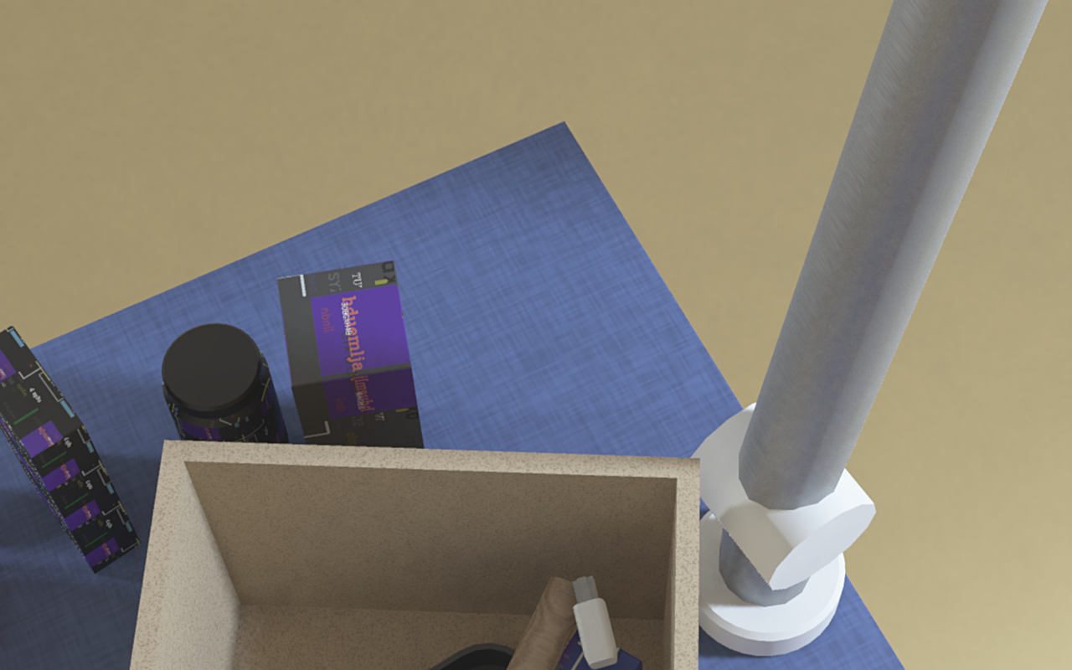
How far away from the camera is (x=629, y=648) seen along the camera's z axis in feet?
4.290

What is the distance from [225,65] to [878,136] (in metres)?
1.805

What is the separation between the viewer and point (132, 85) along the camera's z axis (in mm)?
2586

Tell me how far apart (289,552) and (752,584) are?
286mm

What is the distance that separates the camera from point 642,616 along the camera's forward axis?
1.313 metres

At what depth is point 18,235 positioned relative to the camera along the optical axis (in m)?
2.480

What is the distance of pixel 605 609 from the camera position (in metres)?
1.149

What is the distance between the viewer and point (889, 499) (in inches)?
90.03

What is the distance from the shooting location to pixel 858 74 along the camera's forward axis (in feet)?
8.433

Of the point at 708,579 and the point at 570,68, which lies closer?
the point at 708,579

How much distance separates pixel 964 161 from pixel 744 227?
156.9cm

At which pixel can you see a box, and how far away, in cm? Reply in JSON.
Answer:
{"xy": [350, 358], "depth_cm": 119.4}

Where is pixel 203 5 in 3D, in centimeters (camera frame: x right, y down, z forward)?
(-43.2, -42.8, 264.5)

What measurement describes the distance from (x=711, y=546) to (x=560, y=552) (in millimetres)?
126

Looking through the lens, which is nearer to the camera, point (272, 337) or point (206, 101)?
point (272, 337)

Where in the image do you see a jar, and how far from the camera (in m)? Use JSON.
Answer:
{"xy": [221, 388], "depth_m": 1.270}

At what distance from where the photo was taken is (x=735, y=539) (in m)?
1.192

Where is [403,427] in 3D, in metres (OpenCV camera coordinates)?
(-0.082, 0.057, 1.256)
